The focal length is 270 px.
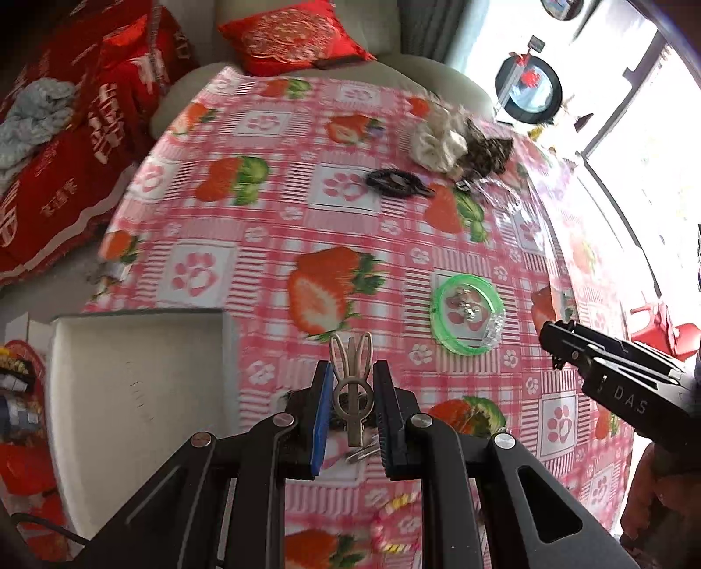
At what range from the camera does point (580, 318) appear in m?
0.26

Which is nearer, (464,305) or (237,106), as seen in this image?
(464,305)

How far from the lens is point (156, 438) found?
0.15 meters

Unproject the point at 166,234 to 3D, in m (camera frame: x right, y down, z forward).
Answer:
(-0.194, -0.067, 0.225)

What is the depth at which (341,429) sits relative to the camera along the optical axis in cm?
18.8

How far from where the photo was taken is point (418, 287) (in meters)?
0.24

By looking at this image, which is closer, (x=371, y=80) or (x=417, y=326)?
(x=417, y=326)

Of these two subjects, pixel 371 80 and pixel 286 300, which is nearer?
pixel 286 300

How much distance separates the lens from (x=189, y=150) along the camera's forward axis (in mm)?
273

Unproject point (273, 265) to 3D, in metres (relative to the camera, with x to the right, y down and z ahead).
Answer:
(-0.070, -0.030, 0.229)

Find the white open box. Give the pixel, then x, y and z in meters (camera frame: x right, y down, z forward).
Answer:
(135, 385), at (-0.184, 0.073, 0.164)

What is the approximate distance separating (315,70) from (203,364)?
82.0 centimetres

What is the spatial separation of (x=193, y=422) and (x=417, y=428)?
0.589 ft

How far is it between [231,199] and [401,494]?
31.9 cm

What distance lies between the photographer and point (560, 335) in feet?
0.47

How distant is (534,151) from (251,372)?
616 mm

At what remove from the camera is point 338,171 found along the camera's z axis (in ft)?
0.93

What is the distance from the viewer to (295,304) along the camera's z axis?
0.22 m
